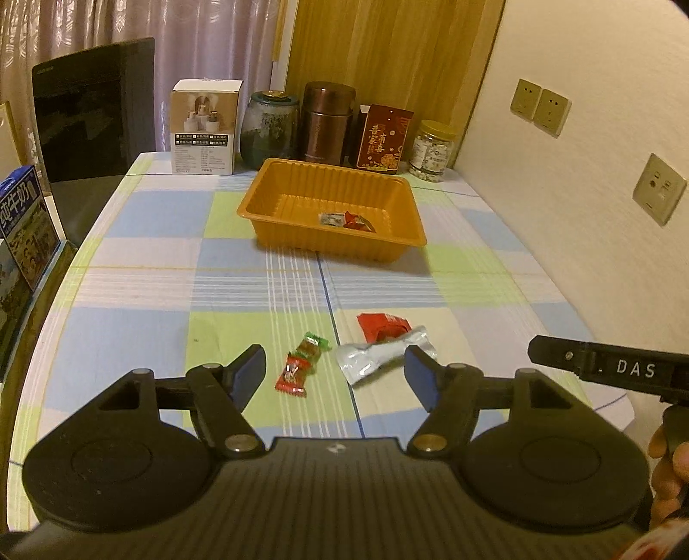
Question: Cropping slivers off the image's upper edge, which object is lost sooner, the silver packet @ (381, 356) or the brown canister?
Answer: the brown canister

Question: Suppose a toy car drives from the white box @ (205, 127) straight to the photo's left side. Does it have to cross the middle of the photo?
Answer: no

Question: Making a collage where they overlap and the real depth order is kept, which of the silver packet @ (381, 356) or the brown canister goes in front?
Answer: the silver packet

